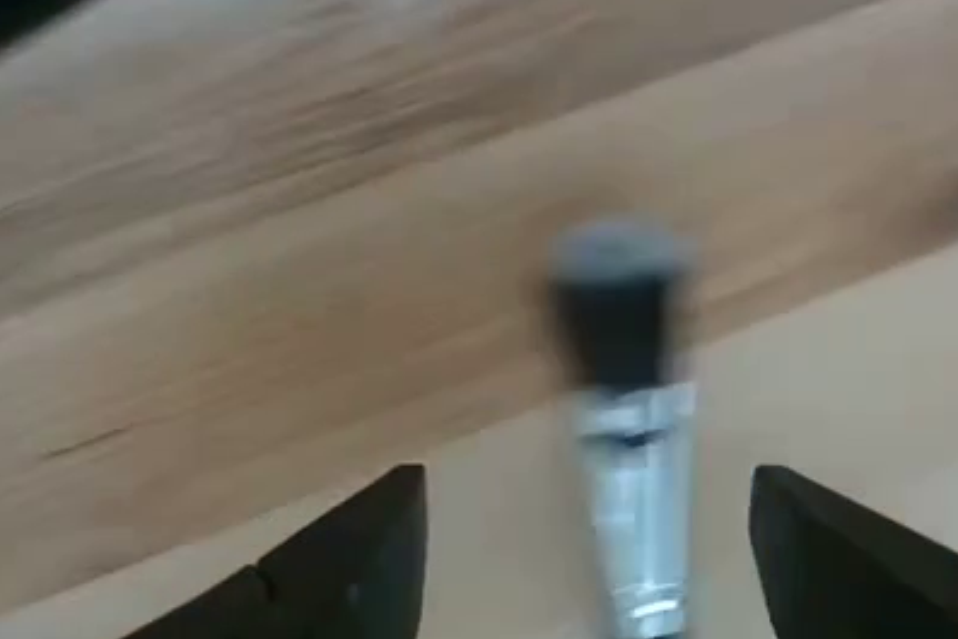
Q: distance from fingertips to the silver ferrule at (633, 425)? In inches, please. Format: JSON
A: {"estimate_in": 1.2}
